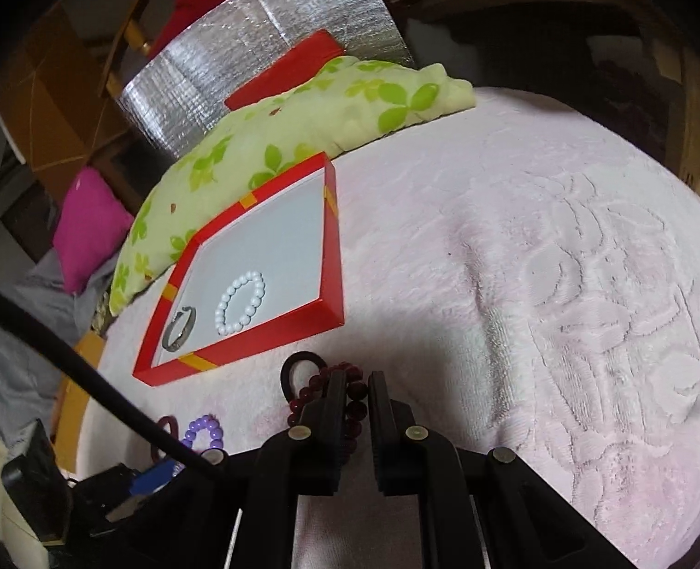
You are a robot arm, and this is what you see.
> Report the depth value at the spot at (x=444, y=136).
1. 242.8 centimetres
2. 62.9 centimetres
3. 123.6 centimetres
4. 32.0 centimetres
4.
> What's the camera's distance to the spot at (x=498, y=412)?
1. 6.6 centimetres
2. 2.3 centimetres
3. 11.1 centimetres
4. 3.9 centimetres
3.
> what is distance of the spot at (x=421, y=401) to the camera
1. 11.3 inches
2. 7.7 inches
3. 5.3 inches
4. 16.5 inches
3.
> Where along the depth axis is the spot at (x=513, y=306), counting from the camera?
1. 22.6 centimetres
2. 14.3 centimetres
2.
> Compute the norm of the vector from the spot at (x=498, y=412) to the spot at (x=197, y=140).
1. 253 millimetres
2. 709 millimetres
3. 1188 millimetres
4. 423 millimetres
3.
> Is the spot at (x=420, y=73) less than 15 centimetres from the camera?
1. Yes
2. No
2.
